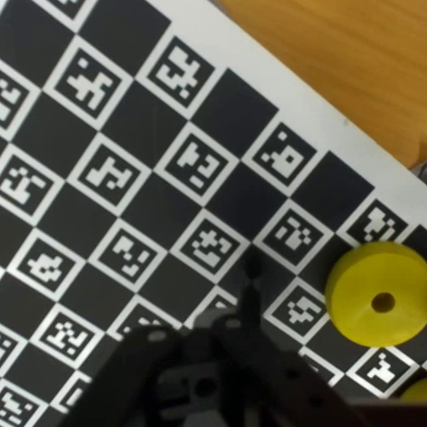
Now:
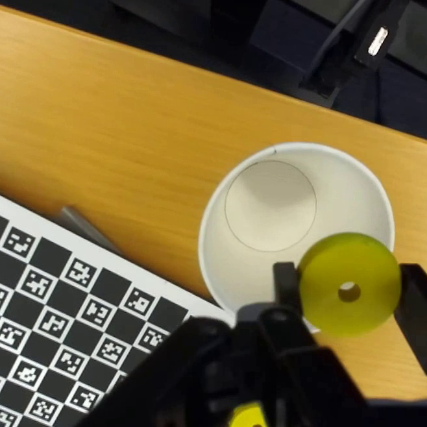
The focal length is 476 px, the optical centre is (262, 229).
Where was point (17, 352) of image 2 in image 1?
[32, 222]
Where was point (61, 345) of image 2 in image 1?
[118, 220]
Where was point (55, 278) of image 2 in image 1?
[127, 77]
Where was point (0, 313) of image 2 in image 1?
[9, 136]
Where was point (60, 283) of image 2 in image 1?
[136, 90]
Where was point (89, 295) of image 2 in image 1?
[188, 125]
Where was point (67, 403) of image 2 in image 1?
[110, 332]
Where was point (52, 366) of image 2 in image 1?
[95, 260]
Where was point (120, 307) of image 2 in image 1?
[245, 160]
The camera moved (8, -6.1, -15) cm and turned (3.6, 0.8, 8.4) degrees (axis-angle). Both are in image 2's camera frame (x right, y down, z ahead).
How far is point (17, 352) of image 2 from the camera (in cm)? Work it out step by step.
Same point in image 1: (32, 222)
Lens distortion: small
Corrected for the turn = (32, 222) rotated by (-3.6, -0.8, -8.4) degrees = (27, 286)
Disparity in y = 286 - 352 = -66 px
Pixels from centre = 286 - 229 = 57 px
Depth = (focal length * move down - pixels from centre * move ahead) / disparity = (476 * (-6.1) - 57 * (-15)) / (-66) = (-2903.6 - (-855)) / (-66) = -2048.6 / (-66) = 31.0 cm
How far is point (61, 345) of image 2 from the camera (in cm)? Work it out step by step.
Same point in image 1: (118, 220)
Lens distortion: small
Corrected for the turn = (118, 220) rotated by (-3.6, -0.8, -8.4) degrees = (113, 272)
Disparity in y = 272 - 345 = -73 px
Pixels from centre = 272 - 229 = 43 px
Depth = (focal length * move down - pixels from centre * move ahead) / disparity = (476 * (-6.1) - 43 * (-15)) / (-73) = (-2903.6 - (-645)) / (-73) = -2258.6 / (-73) = 30.9 cm
